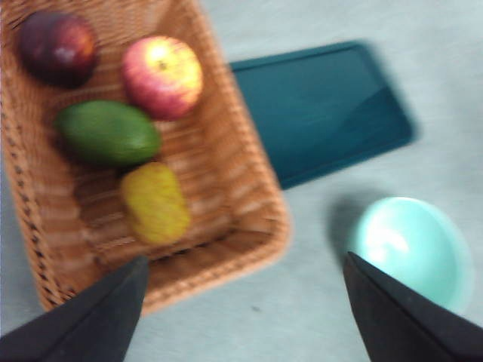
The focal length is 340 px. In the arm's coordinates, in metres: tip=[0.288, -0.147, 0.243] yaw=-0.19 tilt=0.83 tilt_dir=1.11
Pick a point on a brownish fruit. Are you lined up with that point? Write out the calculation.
Brownish fruit: at (57, 44)
Going straight down, the gripper lands at: (183, 310)
Error right in the image: about -0.128 m
Error up in the image: about 0.200 m
Image right, in the arm's axes = (cos(yaw), sin(yaw)) = (cos(-0.19), sin(-0.19)) = (0.982, -0.189)
Image up, in the arm's axes = (-sin(yaw), cos(yaw)) = (0.189, 0.982)
Move = error right * image right + error up * image up = -0.128 * (0.982, -0.189) + 0.200 * (0.189, 0.982) = (-0.088, 0.221) m
Target = tip + move = (0.288, -0.147) + (-0.088, 0.221) = (0.200, 0.074) m
Distance to move = sqrt((-0.088)^2 + 0.221^2) = 0.238 m
Lined up (within 0.02 m)? 0.238 >= 0.02, so no
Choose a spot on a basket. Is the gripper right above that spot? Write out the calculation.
Basket: at (78, 237)
Going straight down, the gripper lands at: (183, 310)
Error right in the image: about -0.094 m
Error up in the image: about 0.055 m
Image right, in the arm's axes = (cos(yaw), sin(yaw)) = (cos(-0.19), sin(-0.19)) = (0.982, -0.189)
Image up, in the arm's axes = (-sin(yaw), cos(yaw)) = (0.189, 0.982)
Move = error right * image right + error up * image up = -0.094 * (0.982, -0.189) + 0.055 * (0.189, 0.982) = (-0.082, 0.072) m
Target = tip + move = (0.288, -0.147) + (-0.082, 0.072) = (0.206, -0.075) m
Distance to move = sqrt((-0.082)^2 + 0.072^2) = 0.109 m
Lined up (within 0.02 m)? 0.109 >= 0.02, so no
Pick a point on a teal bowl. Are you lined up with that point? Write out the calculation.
Teal bowl: at (403, 235)
Going straight down, the gripper lands at: (183, 310)
Error right in the image: about 0.249 m
Error up in the image: about 0.086 m
Image right, in the arm's axes = (cos(yaw), sin(yaw)) = (cos(-0.19), sin(-0.19)) = (0.982, -0.189)
Image up, in the arm's axes = (-sin(yaw), cos(yaw)) = (0.189, 0.982)
Move = error right * image right + error up * image up = 0.249 * (0.982, -0.189) + 0.086 * (0.189, 0.982) = (0.261, 0.037) m
Target = tip + move = (0.288, -0.147) + (0.261, 0.037) = (0.549, -0.110) m
Distance to move = sqrt(0.261^2 + 0.037^2) = 0.264 m
Lined up (within 0.02 m)? 0.264 >= 0.02, so no
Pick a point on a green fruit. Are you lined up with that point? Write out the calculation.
Green fruit: at (106, 132)
Going straight down, the gripper lands at: (183, 310)
Error right in the image: about -0.080 m
Error up in the image: about 0.130 m
Image right, in the arm's axes = (cos(yaw), sin(yaw)) = (cos(-0.19), sin(-0.19)) = (0.982, -0.189)
Image up, in the arm's axes = (-sin(yaw), cos(yaw)) = (0.189, 0.982)
Move = error right * image right + error up * image up = -0.080 * (0.982, -0.189) + 0.130 * (0.189, 0.982) = (-0.054, 0.143) m
Target = tip + move = (0.288, -0.147) + (-0.054, 0.143) = (0.234, -0.004) m
Distance to move = sqrt((-0.054)^2 + 0.143^2) = 0.153 m
Lined up (within 0.02 m)? 0.153 >= 0.02, so no
